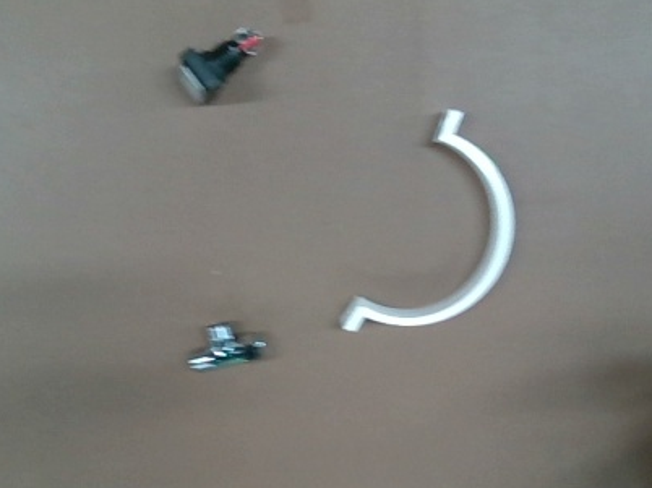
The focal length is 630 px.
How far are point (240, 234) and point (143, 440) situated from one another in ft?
0.663

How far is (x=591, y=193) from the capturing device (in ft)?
1.720

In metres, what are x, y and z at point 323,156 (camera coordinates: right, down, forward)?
(-0.002, -0.070, 0.511)

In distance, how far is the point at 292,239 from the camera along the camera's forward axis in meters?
0.518

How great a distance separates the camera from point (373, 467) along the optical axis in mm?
549

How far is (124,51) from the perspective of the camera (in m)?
0.493

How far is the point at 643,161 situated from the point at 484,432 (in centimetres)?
26.2

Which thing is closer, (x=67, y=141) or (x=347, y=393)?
(x=67, y=141)

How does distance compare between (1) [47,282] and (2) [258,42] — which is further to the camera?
(1) [47,282]

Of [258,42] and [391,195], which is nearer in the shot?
[258,42]

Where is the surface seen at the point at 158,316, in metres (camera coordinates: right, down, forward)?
(-0.142, 0.062, 0.522)

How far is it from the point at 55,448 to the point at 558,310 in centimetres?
45.2

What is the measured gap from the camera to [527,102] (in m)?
0.512

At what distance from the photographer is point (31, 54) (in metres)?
0.490

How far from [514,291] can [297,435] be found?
0.733ft

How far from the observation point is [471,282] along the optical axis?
52.5 cm

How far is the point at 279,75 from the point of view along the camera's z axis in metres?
0.501

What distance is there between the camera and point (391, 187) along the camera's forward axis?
516 millimetres

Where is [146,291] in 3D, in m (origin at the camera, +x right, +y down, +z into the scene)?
(-0.150, 0.040, 0.519)

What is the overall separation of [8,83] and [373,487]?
0.457 m

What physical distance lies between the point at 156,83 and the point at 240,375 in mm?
249
